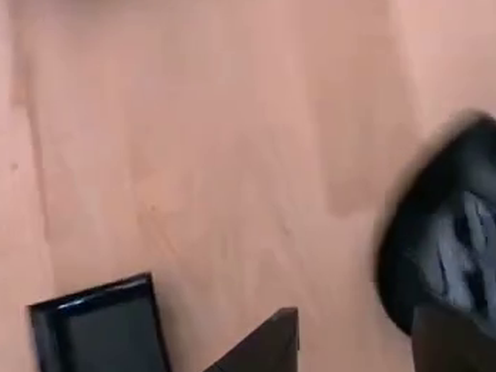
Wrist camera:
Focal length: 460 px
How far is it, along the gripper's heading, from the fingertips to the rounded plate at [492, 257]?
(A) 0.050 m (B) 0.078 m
(B)
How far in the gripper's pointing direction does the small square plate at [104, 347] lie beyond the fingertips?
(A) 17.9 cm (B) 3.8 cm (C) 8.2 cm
(C)
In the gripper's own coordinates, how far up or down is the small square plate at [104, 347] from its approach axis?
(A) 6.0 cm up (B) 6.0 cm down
(B)
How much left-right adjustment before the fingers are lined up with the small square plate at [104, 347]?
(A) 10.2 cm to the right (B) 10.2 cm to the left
(B)
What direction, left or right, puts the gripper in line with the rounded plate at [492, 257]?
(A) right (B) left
(A)
